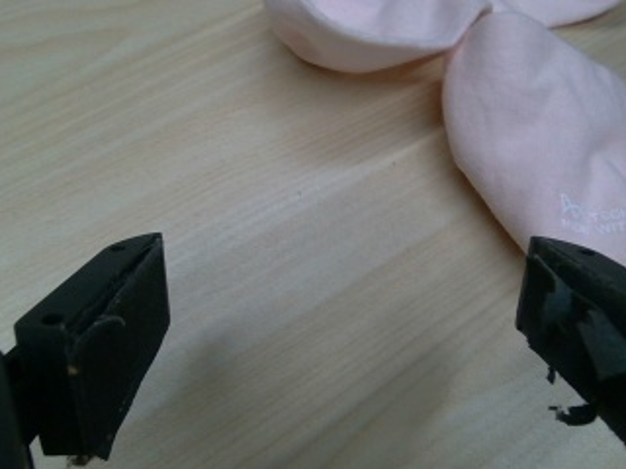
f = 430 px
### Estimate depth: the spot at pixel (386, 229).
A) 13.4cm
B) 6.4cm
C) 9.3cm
A

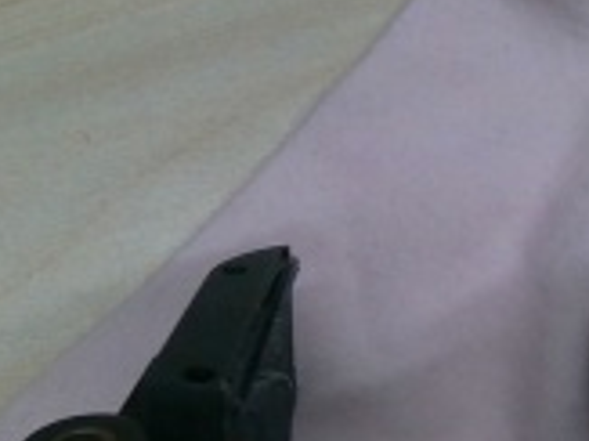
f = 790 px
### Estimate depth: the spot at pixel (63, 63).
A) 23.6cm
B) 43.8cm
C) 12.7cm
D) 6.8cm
C

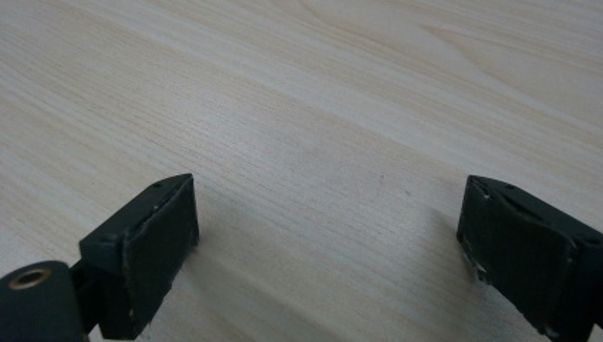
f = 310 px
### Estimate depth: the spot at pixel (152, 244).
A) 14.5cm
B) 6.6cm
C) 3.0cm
B

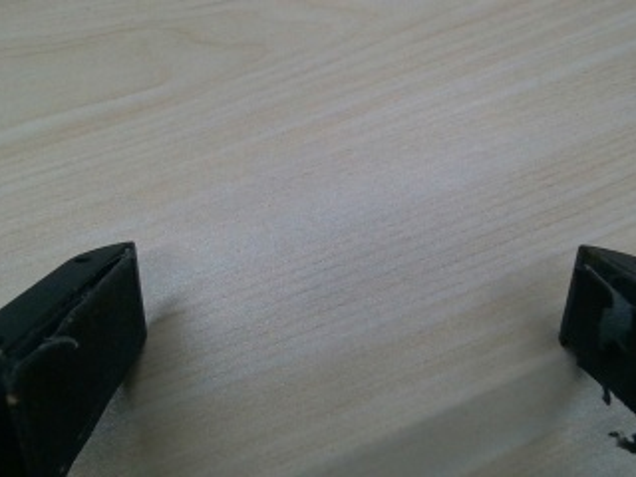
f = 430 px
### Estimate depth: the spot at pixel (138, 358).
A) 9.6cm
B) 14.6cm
A

